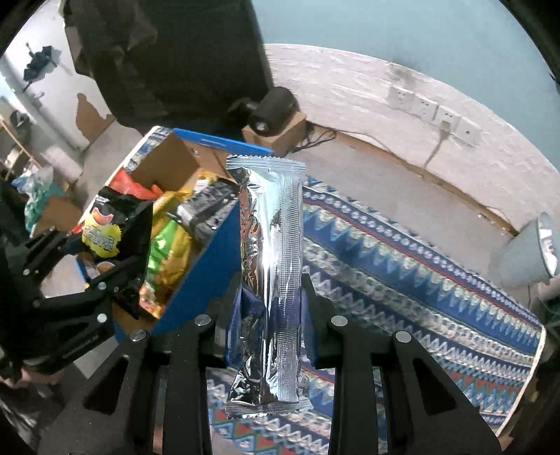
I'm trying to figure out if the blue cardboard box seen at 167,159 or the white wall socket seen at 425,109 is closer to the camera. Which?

the blue cardboard box

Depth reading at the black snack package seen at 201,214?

26.4 cm

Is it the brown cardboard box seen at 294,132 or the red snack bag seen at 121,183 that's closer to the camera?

the red snack bag

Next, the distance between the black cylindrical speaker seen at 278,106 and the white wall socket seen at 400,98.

46.5 cm

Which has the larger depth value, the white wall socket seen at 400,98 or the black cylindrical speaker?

the black cylindrical speaker

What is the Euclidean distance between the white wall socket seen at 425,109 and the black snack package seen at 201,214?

72.8 cm

